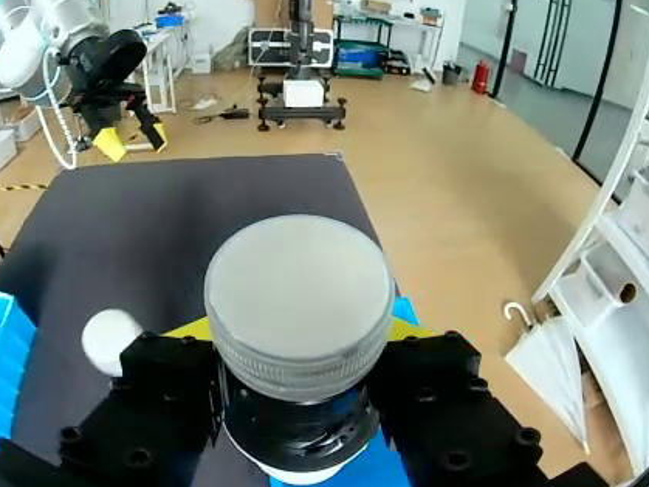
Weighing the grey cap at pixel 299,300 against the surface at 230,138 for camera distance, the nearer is the grey cap at pixel 299,300.
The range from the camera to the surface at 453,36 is 12.7 ft.
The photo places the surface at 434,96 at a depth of 10.6 ft.
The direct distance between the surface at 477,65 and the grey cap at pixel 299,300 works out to 14.5 ft.
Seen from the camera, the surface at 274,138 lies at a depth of 7.6 ft.
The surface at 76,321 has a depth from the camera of 1.2 ft.
